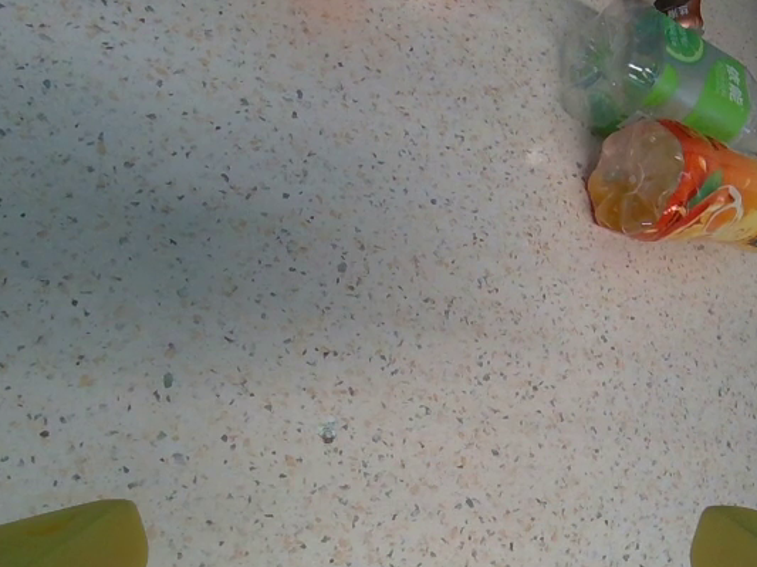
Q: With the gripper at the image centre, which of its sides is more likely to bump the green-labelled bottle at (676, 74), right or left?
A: right
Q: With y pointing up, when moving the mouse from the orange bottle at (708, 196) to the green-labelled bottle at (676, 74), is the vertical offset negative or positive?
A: positive
